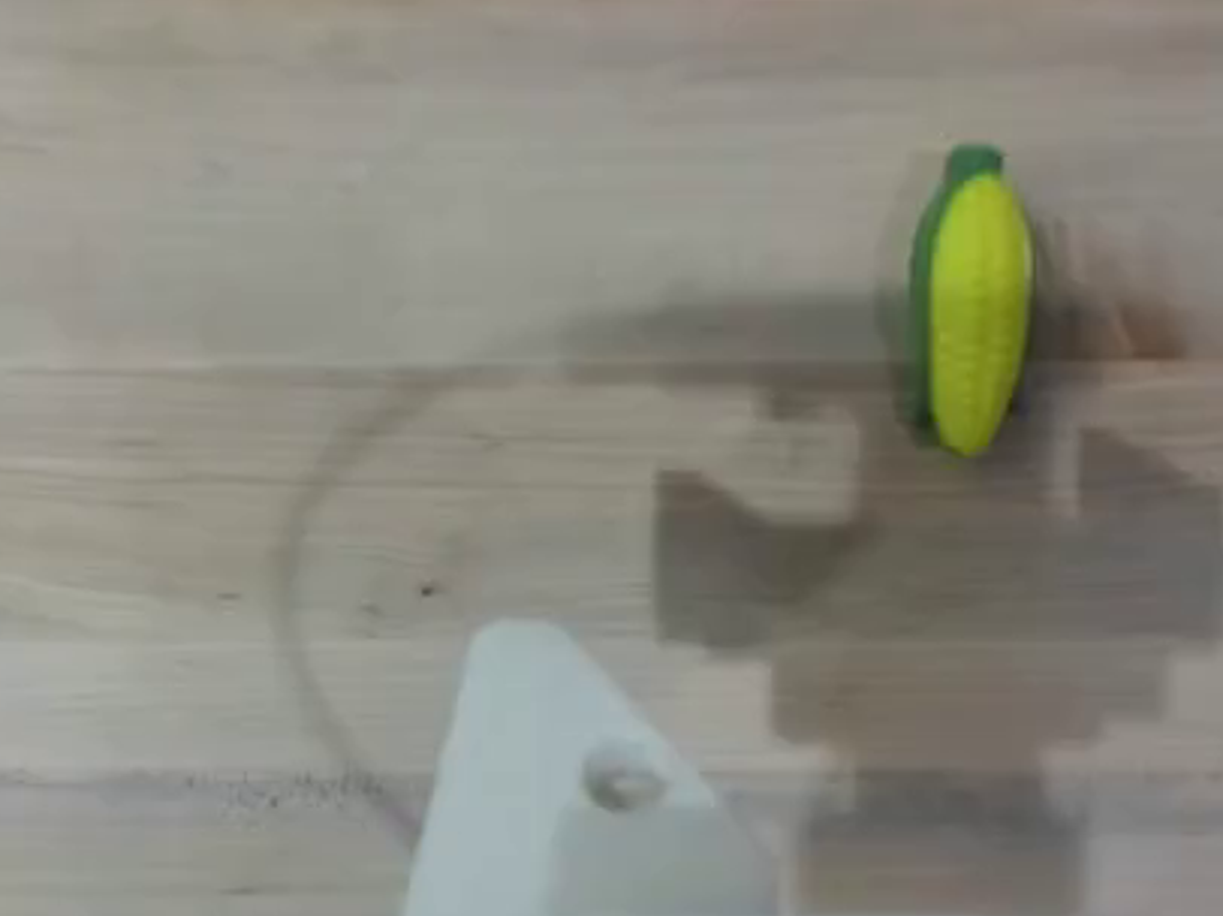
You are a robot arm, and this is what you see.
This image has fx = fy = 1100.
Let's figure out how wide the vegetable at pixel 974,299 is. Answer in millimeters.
About 39 millimeters.
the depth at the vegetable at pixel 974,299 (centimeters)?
About 32.8 centimeters.
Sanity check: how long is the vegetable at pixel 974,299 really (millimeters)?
About 96 millimeters.
